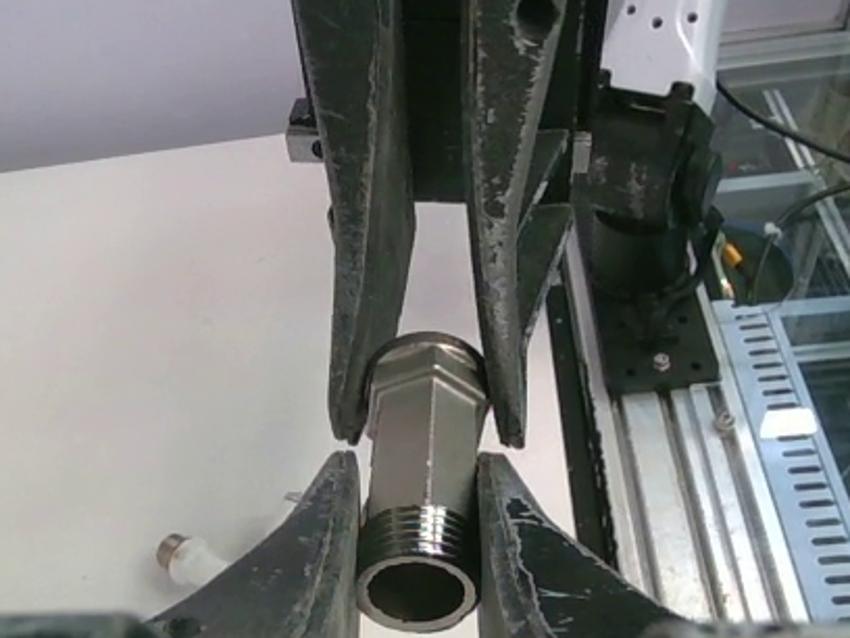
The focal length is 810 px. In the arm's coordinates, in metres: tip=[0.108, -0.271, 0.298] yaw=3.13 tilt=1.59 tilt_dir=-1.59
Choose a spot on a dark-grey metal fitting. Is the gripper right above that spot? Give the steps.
Dark-grey metal fitting: pixel (419, 559)
Where the gripper would land: (421, 475)
Gap right in the picture: about 0.002 m
Gap up in the picture: about -0.025 m
Picture right, in the arm's axes = (cos(yaw), sin(yaw)) = (cos(3.13), sin(3.13)) = (-1.000, 0.012)
Picture up, in the arm's axes = (-sin(yaw), cos(yaw)) = (-0.012, -1.000)
Move = gap right * picture right + gap up * picture up = 0.002 * (-1.000, 0.012) + (-0.025) * (-0.012, -1.000) = (-0.002, 0.025) m
New position = tip + move = (0.108, -0.271) + (-0.002, 0.025) = (0.106, -0.246) m
Length of the move = sqrt((-0.002)^2 + 0.025^2) = 0.025 m
Lined up (within 0.02 m)? 0.025 >= 0.02, so no
